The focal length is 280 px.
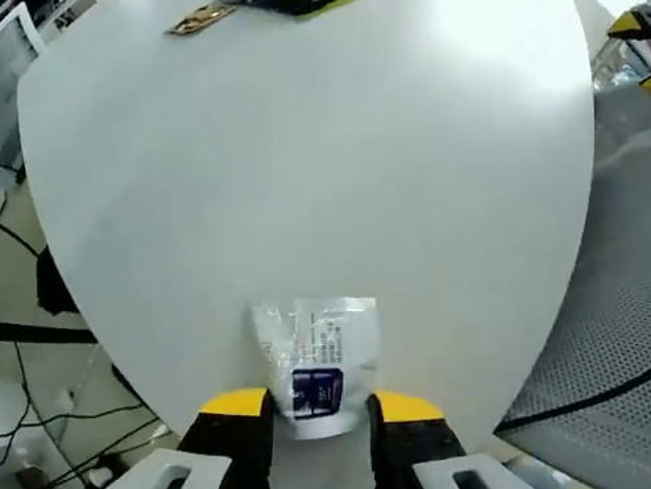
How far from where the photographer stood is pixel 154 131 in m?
0.17

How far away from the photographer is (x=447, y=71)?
0.604 feet

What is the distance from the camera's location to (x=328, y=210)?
5.91 inches

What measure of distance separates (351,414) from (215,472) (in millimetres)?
69

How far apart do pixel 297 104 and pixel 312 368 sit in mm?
159

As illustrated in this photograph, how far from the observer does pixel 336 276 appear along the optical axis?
0.462 feet

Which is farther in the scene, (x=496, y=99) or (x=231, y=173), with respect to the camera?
(x=496, y=99)

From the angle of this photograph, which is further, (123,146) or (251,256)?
(123,146)

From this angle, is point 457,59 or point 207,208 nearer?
point 207,208

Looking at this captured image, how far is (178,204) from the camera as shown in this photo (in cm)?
15.2

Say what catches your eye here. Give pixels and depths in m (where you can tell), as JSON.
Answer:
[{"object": "small clear sachet", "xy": [314, 355]}, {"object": "white round table", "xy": [335, 164], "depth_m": 0.158}]

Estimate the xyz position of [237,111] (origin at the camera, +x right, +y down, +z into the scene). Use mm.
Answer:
(-59, -92, 170)

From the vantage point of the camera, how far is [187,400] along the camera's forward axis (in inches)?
4.81

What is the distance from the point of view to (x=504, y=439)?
0.11 meters

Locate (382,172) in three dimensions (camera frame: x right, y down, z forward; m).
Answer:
(0.033, -0.042, 0.157)

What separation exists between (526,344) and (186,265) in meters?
0.21

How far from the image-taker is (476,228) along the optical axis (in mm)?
148
